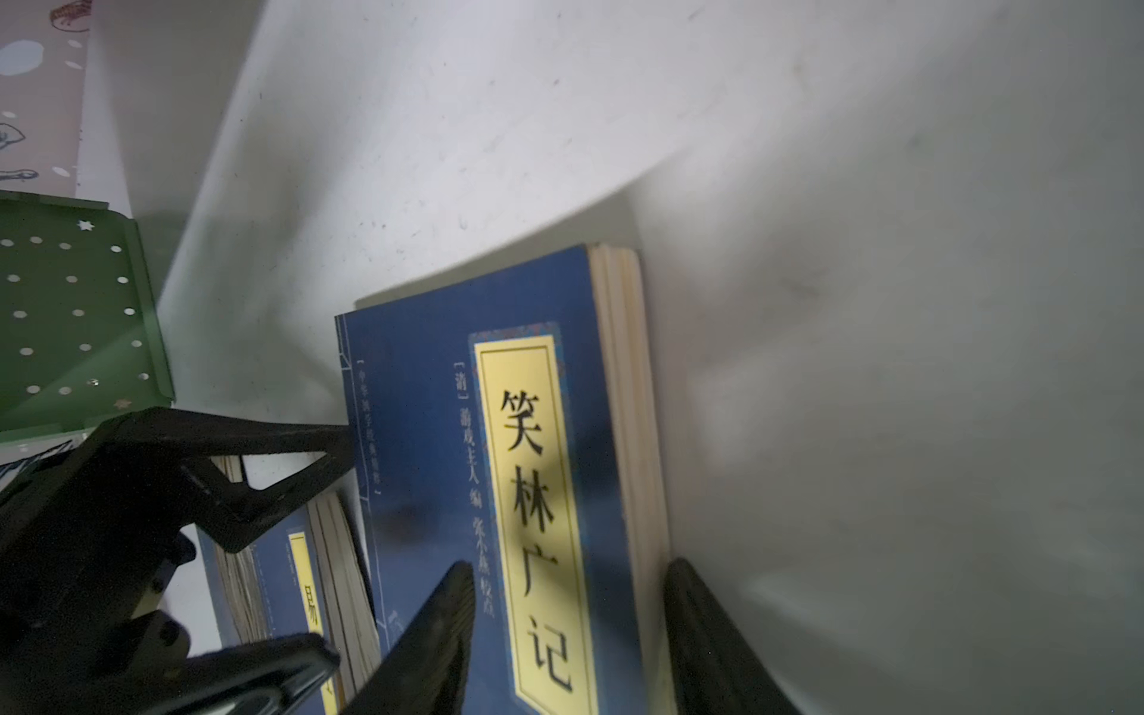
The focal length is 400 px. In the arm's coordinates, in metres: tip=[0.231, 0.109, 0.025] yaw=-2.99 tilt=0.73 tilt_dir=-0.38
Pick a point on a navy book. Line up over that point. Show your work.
Navy book: at (498, 373)
Spot straight below the gripper: (565, 580)
Gap right in the picture ≈ -0.019 m
Gap up in the picture ≈ 0.044 m
Picture right, in the arm's axes = (cos(yaw), sin(yaw)) = (cos(-2.99), sin(-2.99)) = (-0.989, -0.151)
Picture up, in the arm's axes = (-sin(yaw), cos(yaw)) = (0.151, -0.989)
Move = gap right × picture right + gap up × picture up = -0.019 × (-0.989, -0.151) + 0.044 × (0.151, -0.989) = (0.025, -0.041) m
Goal = tip + move = (0.231, 0.109) + (0.025, -0.041) = (0.256, 0.068) m
Length of the move = √(0.025² + (-0.041)²) = 0.048 m
Lined up already (within 0.02 m)? 0.048 ≥ 0.02, so no
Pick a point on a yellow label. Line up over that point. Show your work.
Yellow label: at (538, 527)
Spot straight below the gripper: (565, 580)
Gap right in the picture ≈ -0.006 m
Gap up in the picture ≈ 0.011 m
Picture right, in the arm's axes = (cos(yaw), sin(yaw)) = (cos(-2.99), sin(-2.99)) = (-0.989, -0.151)
Picture up, in the arm's axes = (-sin(yaw), cos(yaw)) = (0.151, -0.989)
Move = gap right × picture right + gap up × picture up = -0.006 × (-0.989, -0.151) + 0.011 × (0.151, -0.989) = (0.008, -0.010) m
Goal = tip + move = (0.231, 0.109) + (0.008, -0.010) = (0.239, 0.099) m
Length of the move = √(0.008² + (-0.010)²) = 0.013 m
Lined up already (within 0.02 m)? 0.013 < 0.02, so yes
